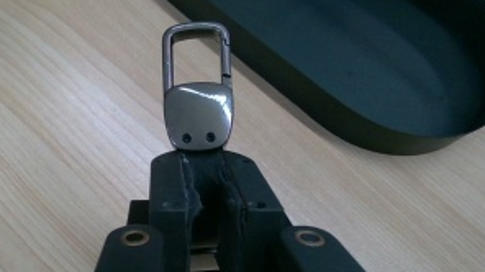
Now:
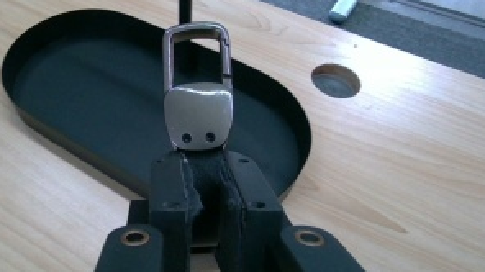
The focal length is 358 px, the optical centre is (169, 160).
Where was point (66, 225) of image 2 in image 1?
hidden
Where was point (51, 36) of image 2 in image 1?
out of view
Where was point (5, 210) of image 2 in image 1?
[140, 86]
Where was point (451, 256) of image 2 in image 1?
out of view
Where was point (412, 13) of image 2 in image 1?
out of view
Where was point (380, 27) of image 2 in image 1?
out of view
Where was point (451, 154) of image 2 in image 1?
out of view
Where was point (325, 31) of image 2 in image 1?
out of view
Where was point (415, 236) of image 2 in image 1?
out of view
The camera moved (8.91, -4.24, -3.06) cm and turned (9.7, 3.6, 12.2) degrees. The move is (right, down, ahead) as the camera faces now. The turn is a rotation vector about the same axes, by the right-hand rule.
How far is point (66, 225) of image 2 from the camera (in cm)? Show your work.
Match in image 1: hidden, so can't triangulate
Depth by eye ≈ 27.8 cm
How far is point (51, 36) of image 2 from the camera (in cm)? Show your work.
Match in image 1: out of view, so can't triangulate
Depth by eye ≈ 38.0 cm
